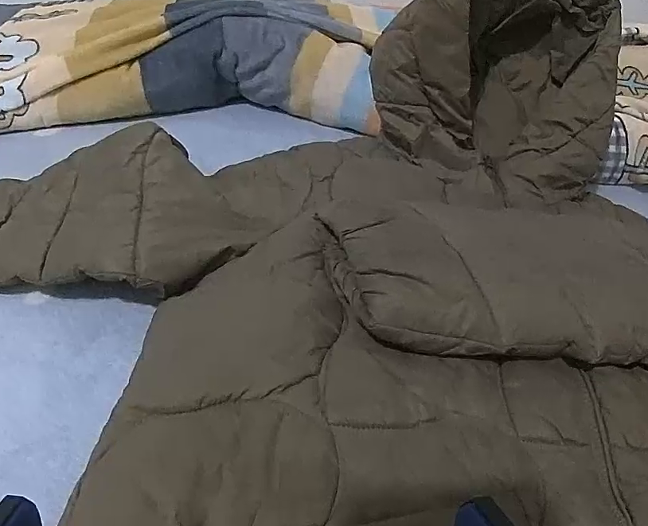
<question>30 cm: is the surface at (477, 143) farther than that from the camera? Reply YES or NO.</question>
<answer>YES</answer>
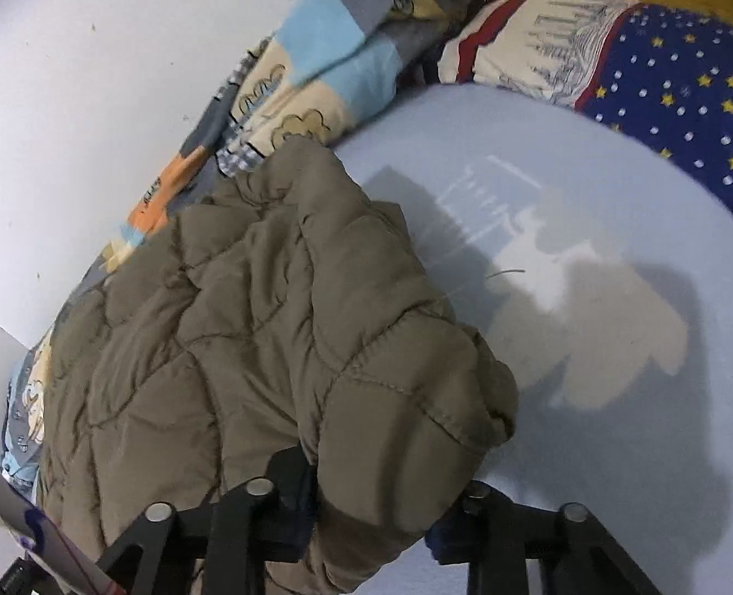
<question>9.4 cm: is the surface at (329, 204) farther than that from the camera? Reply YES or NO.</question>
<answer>YES</answer>
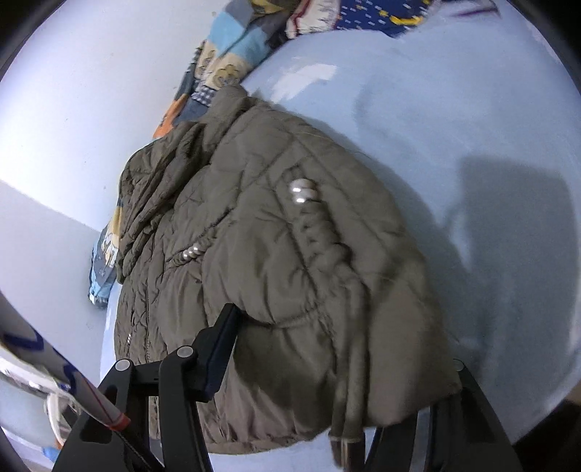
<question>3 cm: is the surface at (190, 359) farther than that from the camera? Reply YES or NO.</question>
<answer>YES</answer>
